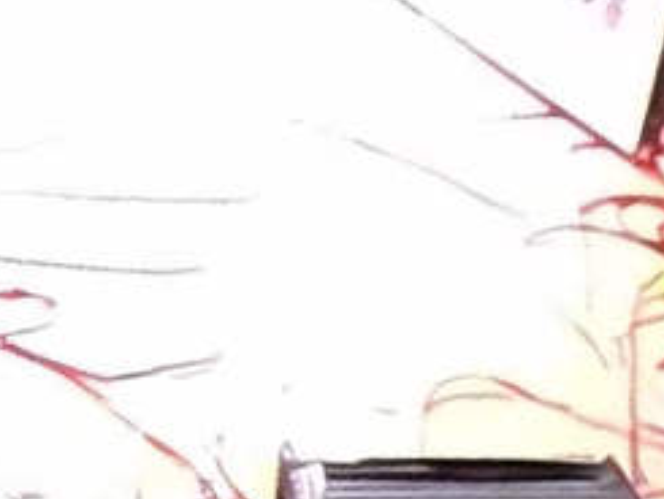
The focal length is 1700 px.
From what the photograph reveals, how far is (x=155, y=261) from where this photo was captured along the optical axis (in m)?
2.230

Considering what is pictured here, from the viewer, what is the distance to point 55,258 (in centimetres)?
223.6

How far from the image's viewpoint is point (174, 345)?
203.9cm

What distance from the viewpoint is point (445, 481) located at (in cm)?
89.5

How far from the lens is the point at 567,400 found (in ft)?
6.597

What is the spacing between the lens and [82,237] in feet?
7.423

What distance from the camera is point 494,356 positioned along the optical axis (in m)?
2.093

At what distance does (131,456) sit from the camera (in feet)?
5.808

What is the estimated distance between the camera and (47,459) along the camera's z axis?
1756mm
